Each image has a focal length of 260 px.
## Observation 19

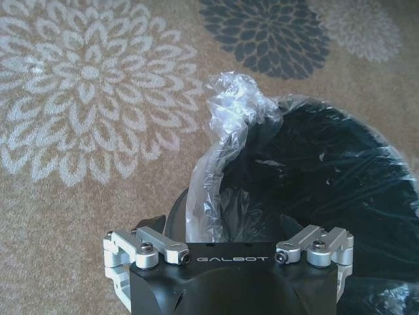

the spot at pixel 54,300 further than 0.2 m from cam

Yes.

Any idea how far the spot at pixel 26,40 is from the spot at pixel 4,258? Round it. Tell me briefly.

It comes to 0.38 m.

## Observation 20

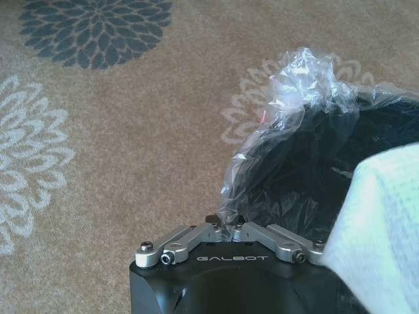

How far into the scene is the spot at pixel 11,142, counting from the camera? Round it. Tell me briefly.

About 0.51 m from the camera.

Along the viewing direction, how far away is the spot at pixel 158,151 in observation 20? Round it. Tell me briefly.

Maybe 0.52 m.

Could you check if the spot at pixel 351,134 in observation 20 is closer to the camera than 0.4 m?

Yes.

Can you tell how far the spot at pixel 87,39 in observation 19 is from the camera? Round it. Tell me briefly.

Somewhere near 0.51 m.

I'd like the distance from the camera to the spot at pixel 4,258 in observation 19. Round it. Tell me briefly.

About 0.35 m from the camera.

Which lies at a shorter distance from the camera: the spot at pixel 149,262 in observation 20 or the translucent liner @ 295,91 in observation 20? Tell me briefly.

The spot at pixel 149,262 in observation 20 is nearer.

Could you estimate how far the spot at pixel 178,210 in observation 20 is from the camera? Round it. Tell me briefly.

That's 0.48 m.

